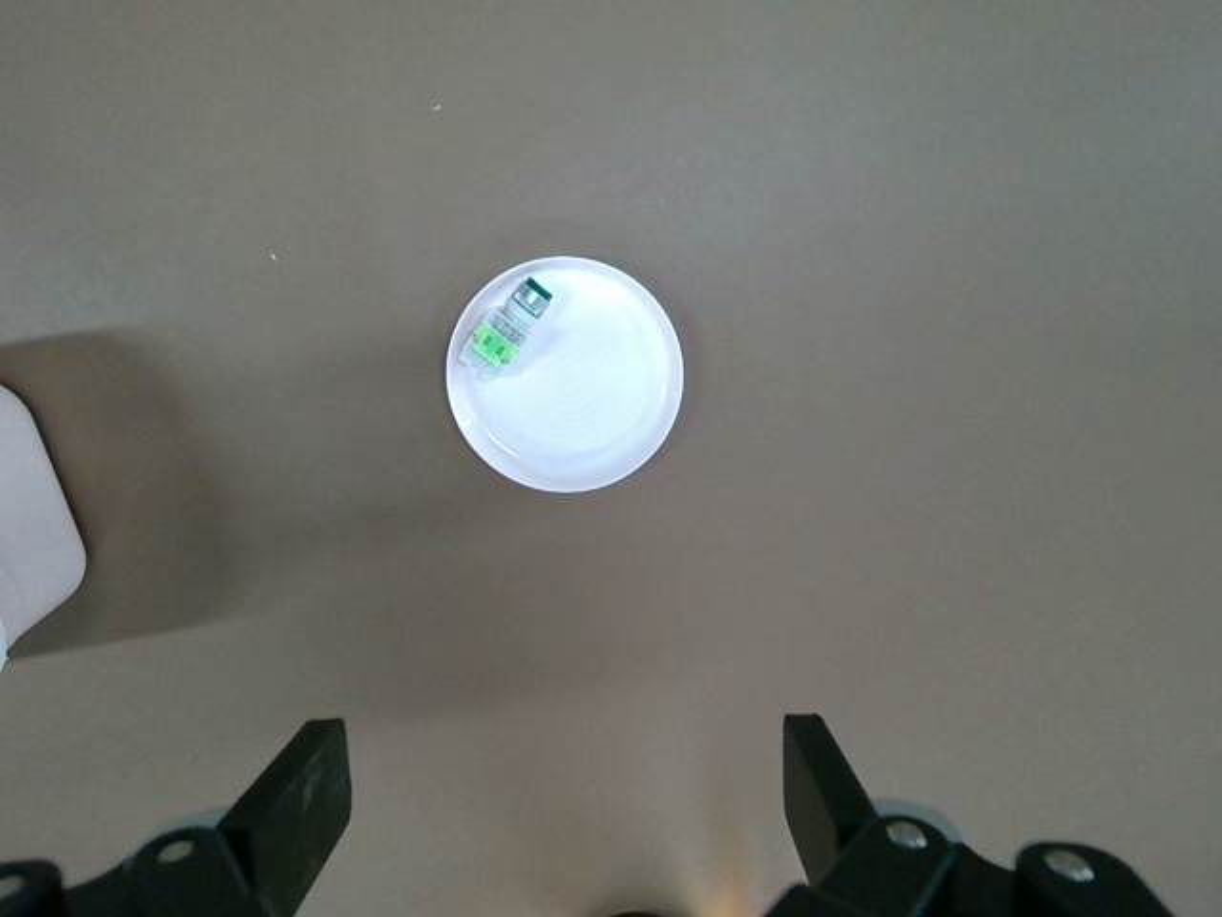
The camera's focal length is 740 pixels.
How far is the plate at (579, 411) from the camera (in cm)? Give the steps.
True size ≈ 18.5 cm
Edge pixels: (564, 256), (564, 491)
Size in pixels = 491 − 256 = 235 px
Depth = focal length × true size ÷ size in pixels = 740 × 18.5 ÷ 235 = 58.3 cm
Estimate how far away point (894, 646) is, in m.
0.665
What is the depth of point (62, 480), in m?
0.602
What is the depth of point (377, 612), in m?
0.641
